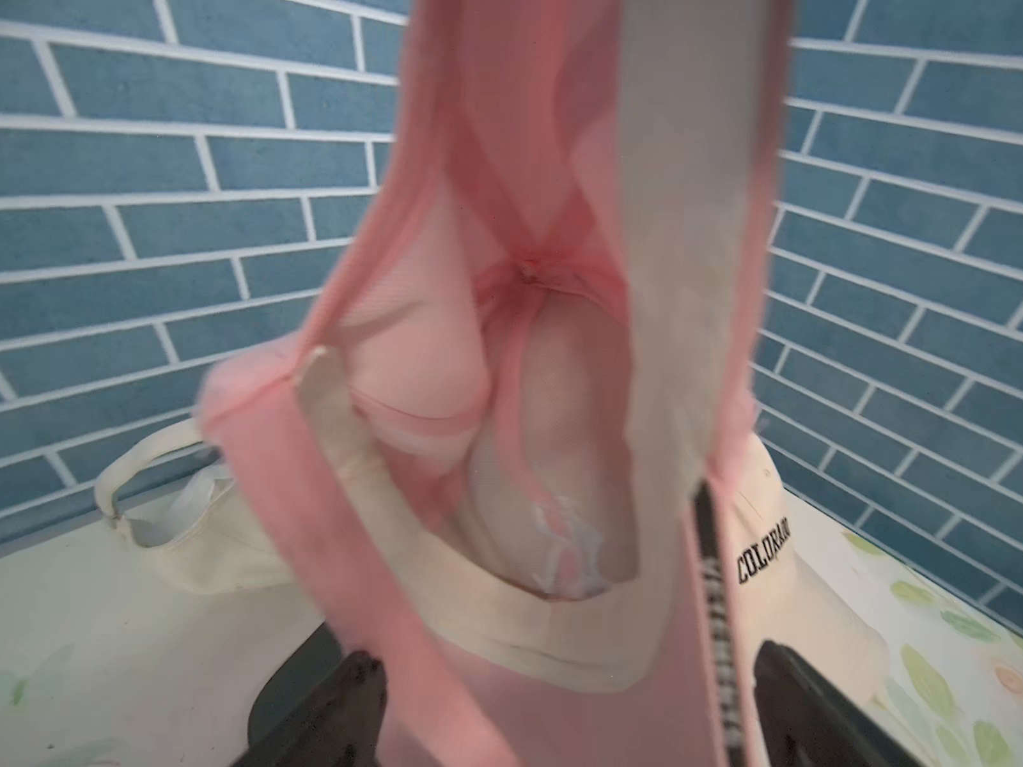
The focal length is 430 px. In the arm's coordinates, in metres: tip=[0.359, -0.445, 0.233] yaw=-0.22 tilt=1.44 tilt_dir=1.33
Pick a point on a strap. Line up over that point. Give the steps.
Strap: pixel (128, 464)
Going straight down, the gripper lands: below the picture
Error right in the picture: about -0.214 m
Error up in the picture: about 0.117 m
Picture right, in the arm's axes = (cos(yaw), sin(yaw)) = (cos(-0.22), sin(-0.22)) = (0.976, -0.218)
Picture up, in the arm's axes = (-sin(yaw), cos(yaw)) = (0.218, 0.976)
Move = error right * picture right + error up * picture up = -0.214 * (0.976, -0.218) + 0.117 * (0.218, 0.976) = (-0.183, 0.161) m
Target = tip + move = (0.359, -0.445) + (-0.183, 0.161) = (0.176, -0.284) m
Distance to move = sqrt((-0.183)^2 + 0.161^2) = 0.244 m
Lined up already (within 0.02 m)? 0.244 >= 0.02, so no
